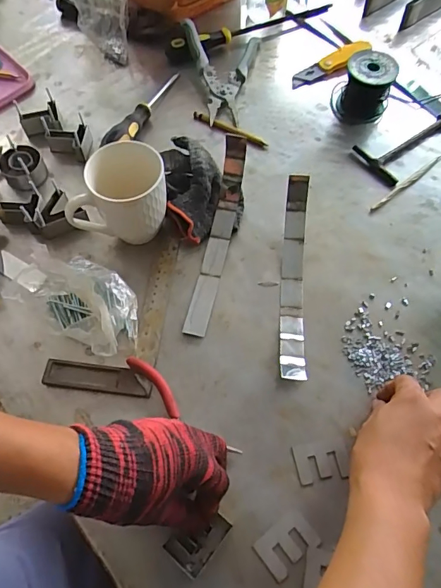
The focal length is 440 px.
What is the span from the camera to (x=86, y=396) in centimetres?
47.3

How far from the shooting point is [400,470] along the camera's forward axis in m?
0.337

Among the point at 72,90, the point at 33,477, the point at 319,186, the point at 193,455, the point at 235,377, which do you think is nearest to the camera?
the point at 33,477

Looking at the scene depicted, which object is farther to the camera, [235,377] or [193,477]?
[235,377]

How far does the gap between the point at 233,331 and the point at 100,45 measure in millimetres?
545

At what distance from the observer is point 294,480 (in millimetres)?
432

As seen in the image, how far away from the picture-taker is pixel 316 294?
1.709 ft

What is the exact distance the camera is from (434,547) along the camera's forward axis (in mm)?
405

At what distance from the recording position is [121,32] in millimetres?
702

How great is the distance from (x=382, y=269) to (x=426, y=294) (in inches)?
2.29

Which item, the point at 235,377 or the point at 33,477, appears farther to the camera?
the point at 235,377

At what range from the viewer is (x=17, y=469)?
0.966ft

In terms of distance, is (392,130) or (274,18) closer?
(392,130)

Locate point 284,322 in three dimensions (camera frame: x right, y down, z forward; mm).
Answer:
(73, 32, 505)

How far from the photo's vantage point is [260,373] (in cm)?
47.9

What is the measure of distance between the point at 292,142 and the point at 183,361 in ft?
1.185

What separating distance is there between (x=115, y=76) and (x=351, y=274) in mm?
483

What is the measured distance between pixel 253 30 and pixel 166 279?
18.60 inches

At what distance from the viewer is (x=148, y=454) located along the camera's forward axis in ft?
1.098

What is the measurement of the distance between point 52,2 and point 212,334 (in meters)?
0.681

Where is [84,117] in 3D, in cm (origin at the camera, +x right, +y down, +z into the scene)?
(-20.1, -26.1, 65.6)

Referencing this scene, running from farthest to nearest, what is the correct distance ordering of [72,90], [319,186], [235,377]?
[72,90] → [319,186] → [235,377]

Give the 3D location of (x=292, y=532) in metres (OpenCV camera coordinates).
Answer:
(0.067, 0.222, 0.411)
